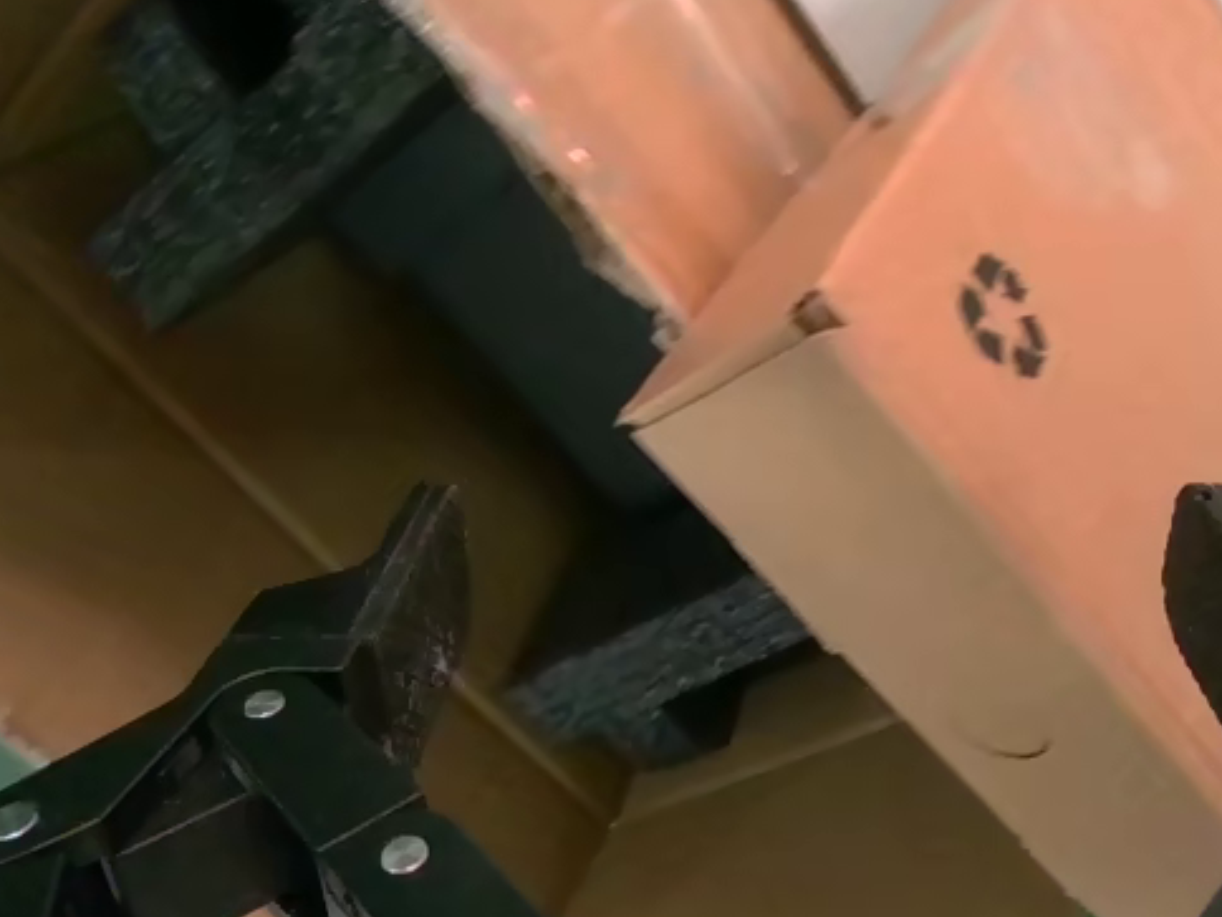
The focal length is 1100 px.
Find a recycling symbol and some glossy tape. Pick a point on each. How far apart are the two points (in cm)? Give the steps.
Recycling symbol: pixel (1001, 317), depth ~ 19.7 cm
Glossy tape: pixel (594, 16), depth ~ 23.8 cm
Offset across the image ~ 10.5 cm
Depth offset = 23.8 - 19.7 = 4.1 cm
Distance = sqrt(offset across the image**2 + depth offset**2) = sqrt(10.5**2 + 4.1**2) = 11.3 cm
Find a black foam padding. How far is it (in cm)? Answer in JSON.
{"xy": [289, 119], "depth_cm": 36.4}
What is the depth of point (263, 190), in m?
0.379
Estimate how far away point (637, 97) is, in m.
0.239
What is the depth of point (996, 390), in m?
0.188
